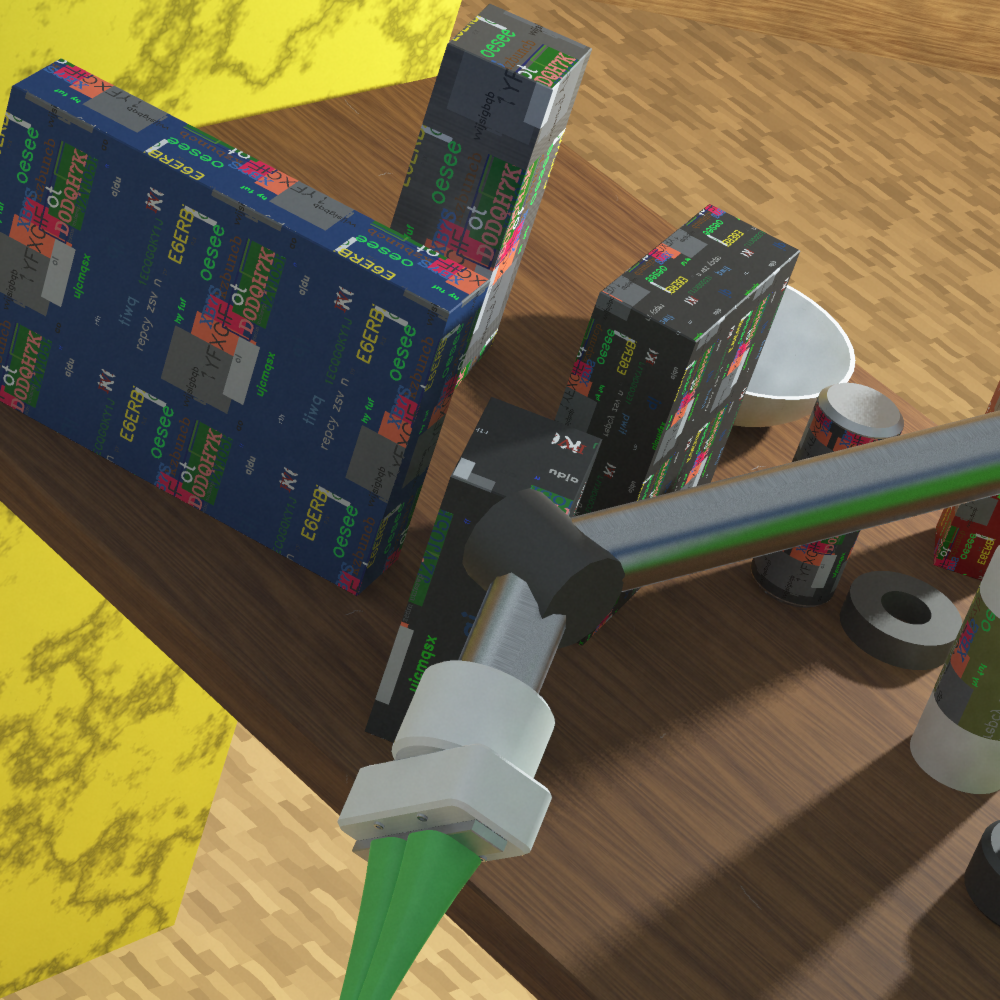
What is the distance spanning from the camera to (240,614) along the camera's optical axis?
195.7 cm

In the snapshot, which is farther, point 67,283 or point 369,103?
point 369,103

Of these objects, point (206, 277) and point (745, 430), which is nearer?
point (206, 277)

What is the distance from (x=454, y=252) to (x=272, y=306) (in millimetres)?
240

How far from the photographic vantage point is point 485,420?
1.861 meters

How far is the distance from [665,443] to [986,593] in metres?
0.197

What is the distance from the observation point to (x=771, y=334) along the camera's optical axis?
2335 millimetres

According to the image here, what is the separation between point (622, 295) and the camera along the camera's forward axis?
1.926 meters

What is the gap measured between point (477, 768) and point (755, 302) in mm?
517

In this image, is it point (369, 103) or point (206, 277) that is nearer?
point (206, 277)

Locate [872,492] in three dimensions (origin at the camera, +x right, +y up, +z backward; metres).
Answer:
(0.178, 0.004, -1.691)

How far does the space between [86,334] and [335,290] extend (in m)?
0.171

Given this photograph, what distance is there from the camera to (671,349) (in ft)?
6.291

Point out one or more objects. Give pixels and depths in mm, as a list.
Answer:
- box (222, 325): 1965 mm

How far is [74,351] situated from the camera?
2019mm

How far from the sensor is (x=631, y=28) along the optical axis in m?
4.773

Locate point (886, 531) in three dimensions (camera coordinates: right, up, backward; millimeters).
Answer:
(242, -20, -2218)

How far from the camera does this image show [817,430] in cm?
206.1
